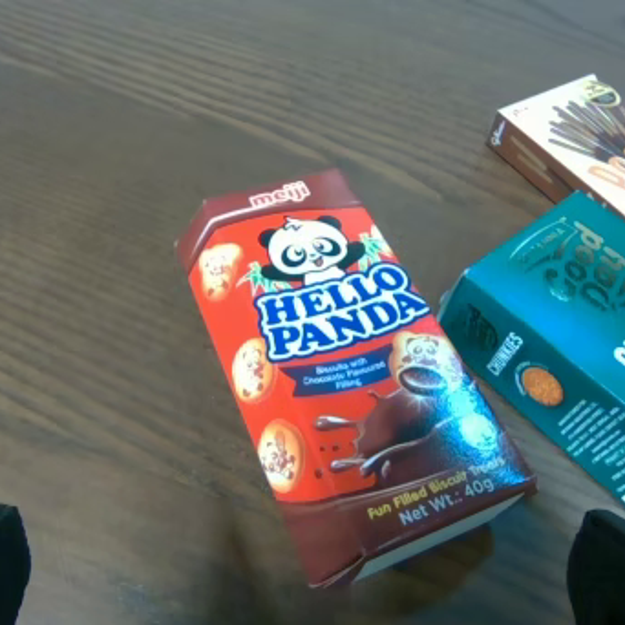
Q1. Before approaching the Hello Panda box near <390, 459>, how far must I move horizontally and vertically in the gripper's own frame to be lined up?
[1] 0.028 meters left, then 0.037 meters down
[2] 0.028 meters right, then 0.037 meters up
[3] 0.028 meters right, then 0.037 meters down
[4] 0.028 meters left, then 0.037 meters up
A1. [3] 0.028 meters right, then 0.037 meters down

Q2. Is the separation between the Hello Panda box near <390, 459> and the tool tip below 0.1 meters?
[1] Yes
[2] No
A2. [1] Yes

